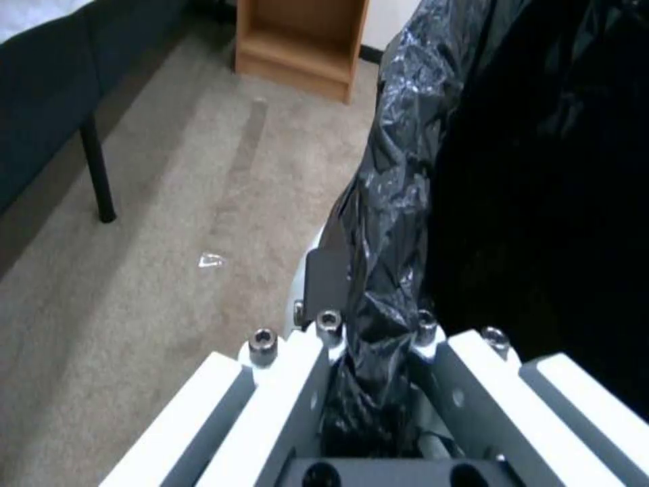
Looking at this photo, what's the depth of the spot at (388, 26)? 1350 mm or so.
From this vantage point, how far off is the spot at (138, 360)? Estimated at 492 mm.
Need depth of the spot at (229, 264) from the camera. 634 mm or so.
The spot at (467, 34) and the spot at (229, 264): distance? I'd say 564 mm.
Measure how far the spot at (388, 26) and the spot at (367, 82) are from each other. Roughly 239 mm in a straight line.
Q: distance between the spot at (138, 360) and the spot at (188, 295)? 114 mm
How far does the spot at (367, 82) lie from the point of view of this shot? Around 1269 mm.
